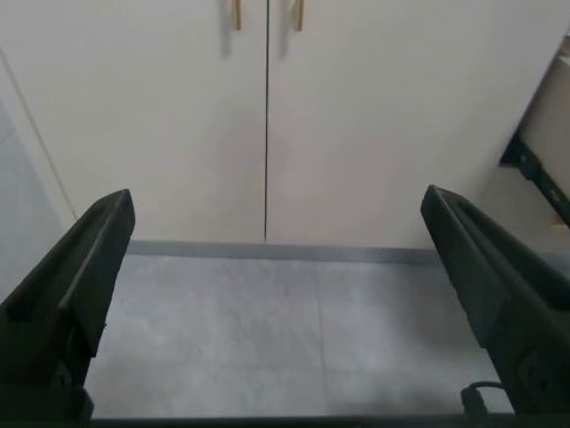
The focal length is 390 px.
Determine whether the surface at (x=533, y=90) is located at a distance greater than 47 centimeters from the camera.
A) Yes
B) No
A)
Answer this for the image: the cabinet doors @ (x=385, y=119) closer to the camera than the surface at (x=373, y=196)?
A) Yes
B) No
A)
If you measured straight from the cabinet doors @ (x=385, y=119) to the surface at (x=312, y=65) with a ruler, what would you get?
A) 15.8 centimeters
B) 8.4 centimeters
A)
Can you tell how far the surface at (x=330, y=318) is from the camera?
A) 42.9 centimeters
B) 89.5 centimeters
B)
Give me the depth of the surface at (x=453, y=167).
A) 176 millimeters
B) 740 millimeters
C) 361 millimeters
B)
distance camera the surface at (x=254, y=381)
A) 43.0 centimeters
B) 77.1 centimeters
B)
